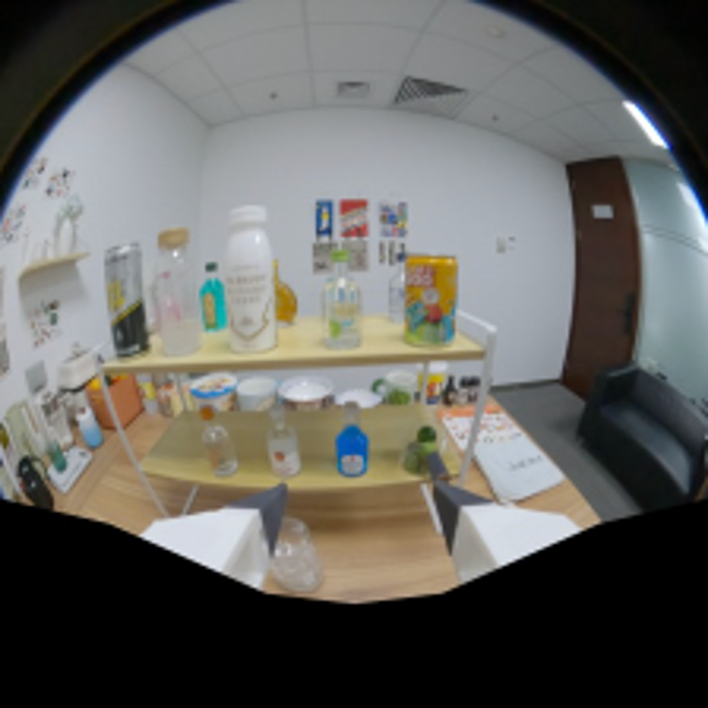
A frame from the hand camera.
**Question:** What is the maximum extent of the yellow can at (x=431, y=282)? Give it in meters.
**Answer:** 0.088m.

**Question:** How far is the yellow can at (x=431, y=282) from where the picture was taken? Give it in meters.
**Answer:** 0.252m.

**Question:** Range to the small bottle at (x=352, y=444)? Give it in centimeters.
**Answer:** 31.4cm.

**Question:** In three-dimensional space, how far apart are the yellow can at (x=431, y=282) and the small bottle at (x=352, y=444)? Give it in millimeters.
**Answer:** 200mm.

